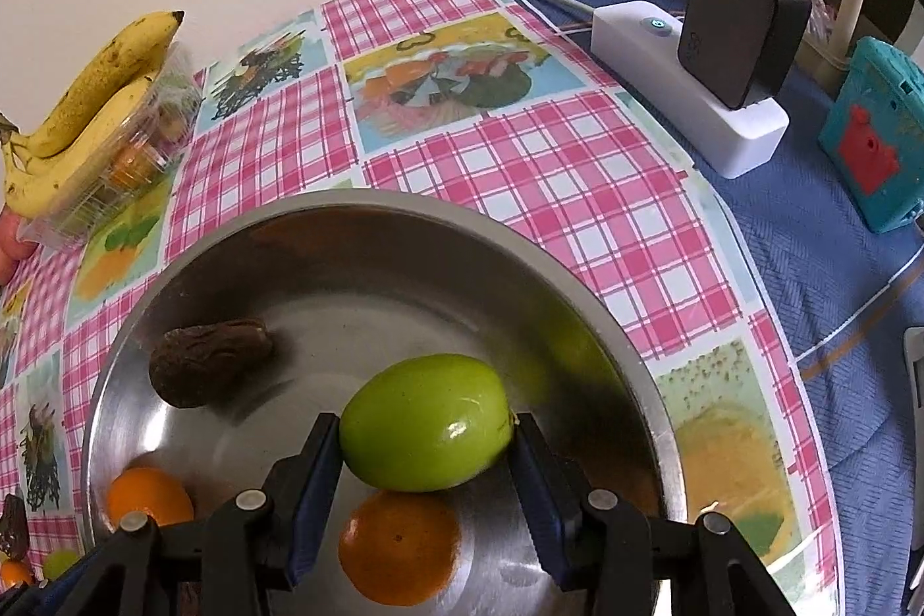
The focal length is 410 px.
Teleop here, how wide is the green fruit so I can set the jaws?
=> Approximately 4.9 cm.
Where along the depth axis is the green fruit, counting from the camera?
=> Approximately 10.0 cm.
